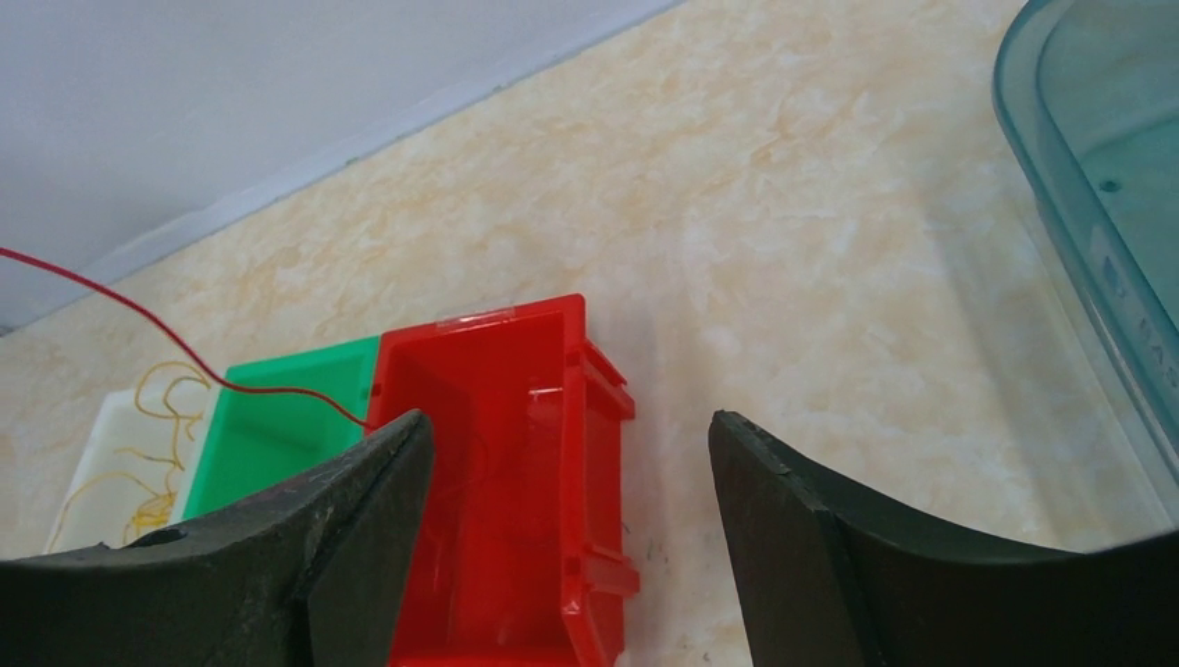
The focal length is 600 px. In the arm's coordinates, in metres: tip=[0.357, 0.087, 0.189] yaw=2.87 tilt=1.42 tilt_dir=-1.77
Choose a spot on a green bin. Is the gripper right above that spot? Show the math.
Green bin: at (278, 432)
Spot straight below the gripper: (731, 549)
Gap right in the image ≈ -0.270 m
Gap up in the image ≈ 0.087 m
Image right, in the arm's axes = (cos(yaw), sin(yaw)) = (cos(2.87), sin(2.87)) = (-0.963, 0.268)
Image up, in the arm's axes = (-sin(yaw), cos(yaw)) = (-0.268, -0.963)
Move = gap right * image right + gap up * image up = -0.270 * (-0.963, 0.268) + 0.087 * (-0.268, -0.963) = (0.237, -0.156) m
Goal = tip + move = (0.357, 0.087) + (0.237, -0.156) = (0.594, -0.069) m
Distance to move = sqrt(0.237^2 + (-0.156)^2) = 0.284 m
Lined up (within 0.02 m)? 0.284 >= 0.02, so no
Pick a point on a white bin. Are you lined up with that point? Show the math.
White bin: at (118, 459)
Spot straight below the gripper: (731, 549)
Gap right in the image ≈ -0.385 m
Gap up in the image ≈ 0.077 m
Image right, in the arm's axes = (cos(yaw), sin(yaw)) = (cos(2.87), sin(2.87)) = (-0.963, 0.268)
Image up, in the arm's axes = (-sin(yaw), cos(yaw)) = (-0.268, -0.963)
Move = gap right * image right + gap up * image up = -0.385 * (-0.963, 0.268) + 0.077 * (-0.268, -0.963) = (0.350, -0.177) m
Goal = tip + move = (0.357, 0.087) + (0.350, -0.177) = (0.707, -0.090) m
Distance to move = sqrt(0.350^2 + (-0.177)^2) = 0.392 m
Lined up (within 0.02 m)? 0.392 >= 0.02, so no
